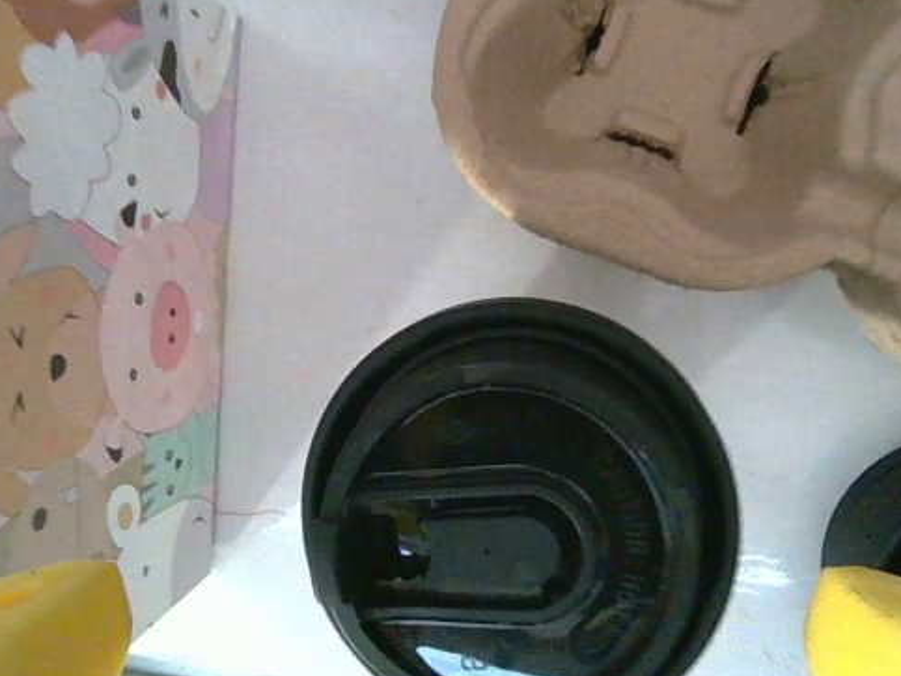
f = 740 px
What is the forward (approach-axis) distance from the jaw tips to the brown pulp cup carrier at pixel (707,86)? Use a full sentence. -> Ignoring sideways offset, the brown pulp cup carrier at pixel (707,86) is ahead of the fingertips along the tool axis by 0.13m.
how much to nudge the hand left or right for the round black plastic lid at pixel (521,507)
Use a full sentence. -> The TCP must translate sideways to align with the round black plastic lid at pixel (521,507), by 0.01m to the right.
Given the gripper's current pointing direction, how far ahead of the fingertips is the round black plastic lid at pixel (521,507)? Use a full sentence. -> The remaining forward travel before the fingers are even with the round black plastic lid at pixel (521,507) is 0.04m.
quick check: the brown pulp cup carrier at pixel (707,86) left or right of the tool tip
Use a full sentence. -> The lateral correction needed for the brown pulp cup carrier at pixel (707,86) is to the right.
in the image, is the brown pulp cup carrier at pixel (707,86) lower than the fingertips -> No.
